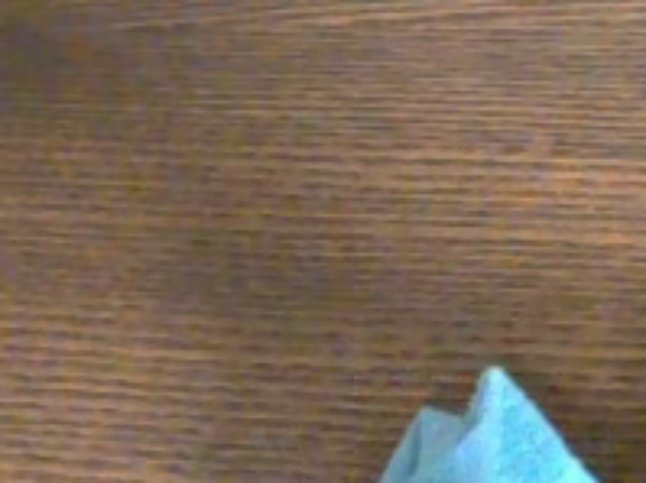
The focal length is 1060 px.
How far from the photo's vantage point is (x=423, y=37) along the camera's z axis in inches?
7.49

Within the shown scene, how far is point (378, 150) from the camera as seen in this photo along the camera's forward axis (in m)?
0.190

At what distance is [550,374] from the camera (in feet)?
0.586

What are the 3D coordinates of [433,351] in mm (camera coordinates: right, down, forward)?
(20, 19, 184)

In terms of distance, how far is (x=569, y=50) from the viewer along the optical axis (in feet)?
0.603

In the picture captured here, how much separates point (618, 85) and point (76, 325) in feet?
0.351

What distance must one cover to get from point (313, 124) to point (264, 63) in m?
0.015

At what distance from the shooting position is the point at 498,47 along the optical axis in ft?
0.613

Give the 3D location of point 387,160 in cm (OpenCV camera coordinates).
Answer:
(1.2, -1.4, 18.9)

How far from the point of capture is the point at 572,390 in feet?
0.582

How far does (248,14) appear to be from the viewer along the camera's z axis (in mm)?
198

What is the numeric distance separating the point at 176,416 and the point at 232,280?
0.026 m

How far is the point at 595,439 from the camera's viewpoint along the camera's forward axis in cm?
17.6

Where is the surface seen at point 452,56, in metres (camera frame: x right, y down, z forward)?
(0.024, -0.033, 0.189)

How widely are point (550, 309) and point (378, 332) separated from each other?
30 mm

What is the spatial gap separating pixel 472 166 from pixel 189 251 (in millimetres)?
53

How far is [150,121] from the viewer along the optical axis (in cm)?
20.1

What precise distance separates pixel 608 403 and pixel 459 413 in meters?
0.026
